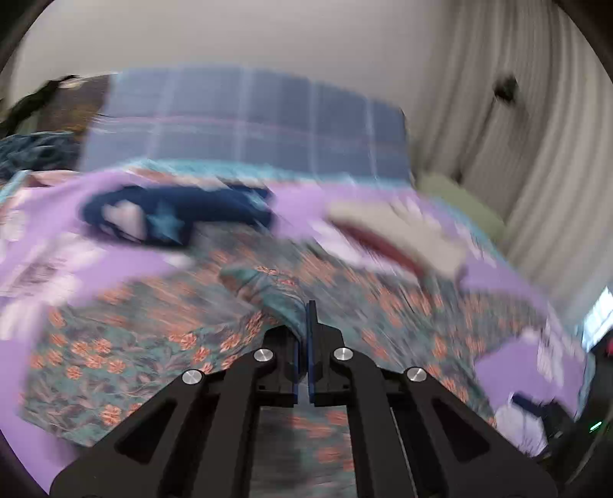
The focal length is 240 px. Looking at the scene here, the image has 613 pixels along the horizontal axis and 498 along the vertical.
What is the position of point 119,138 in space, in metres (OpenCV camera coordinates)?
(-0.626, -0.374, 0.546)

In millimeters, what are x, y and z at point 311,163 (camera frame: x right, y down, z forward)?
(29, -346, 909)

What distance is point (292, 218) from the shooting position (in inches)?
18.94

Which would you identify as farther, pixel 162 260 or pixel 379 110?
pixel 379 110

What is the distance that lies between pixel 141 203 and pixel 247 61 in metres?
0.949

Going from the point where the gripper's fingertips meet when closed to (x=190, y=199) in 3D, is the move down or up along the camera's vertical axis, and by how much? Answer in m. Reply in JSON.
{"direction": "up", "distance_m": 0.108}

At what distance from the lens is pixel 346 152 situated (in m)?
0.980

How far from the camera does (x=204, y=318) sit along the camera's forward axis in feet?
0.720

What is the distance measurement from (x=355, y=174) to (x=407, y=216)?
1.698 ft

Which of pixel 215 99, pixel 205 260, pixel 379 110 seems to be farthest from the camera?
pixel 379 110

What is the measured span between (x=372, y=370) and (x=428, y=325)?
26.3 cm

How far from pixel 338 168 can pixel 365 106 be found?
416 mm

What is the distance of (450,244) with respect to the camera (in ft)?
1.528

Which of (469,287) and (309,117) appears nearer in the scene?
(469,287)

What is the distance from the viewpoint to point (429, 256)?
373mm

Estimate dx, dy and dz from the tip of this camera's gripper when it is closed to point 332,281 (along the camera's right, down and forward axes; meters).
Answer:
(0.038, 0.009, 0.186)

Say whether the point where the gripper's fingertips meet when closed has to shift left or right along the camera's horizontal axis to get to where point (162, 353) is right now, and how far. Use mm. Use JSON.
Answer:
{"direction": "left", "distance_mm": 130}

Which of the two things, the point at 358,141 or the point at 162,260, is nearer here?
the point at 162,260

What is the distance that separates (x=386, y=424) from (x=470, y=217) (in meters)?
1.150

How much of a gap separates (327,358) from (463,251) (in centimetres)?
53.4

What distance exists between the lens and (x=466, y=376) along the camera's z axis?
21.0 centimetres

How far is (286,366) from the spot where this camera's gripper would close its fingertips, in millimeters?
51

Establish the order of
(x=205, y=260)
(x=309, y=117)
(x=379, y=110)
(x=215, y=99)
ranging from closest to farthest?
1. (x=205, y=260)
2. (x=215, y=99)
3. (x=309, y=117)
4. (x=379, y=110)

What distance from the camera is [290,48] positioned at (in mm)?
846

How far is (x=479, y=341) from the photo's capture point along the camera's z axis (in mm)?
260

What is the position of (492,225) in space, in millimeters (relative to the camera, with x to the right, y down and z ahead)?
(865, -110, 826)

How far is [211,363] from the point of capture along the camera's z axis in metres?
0.182
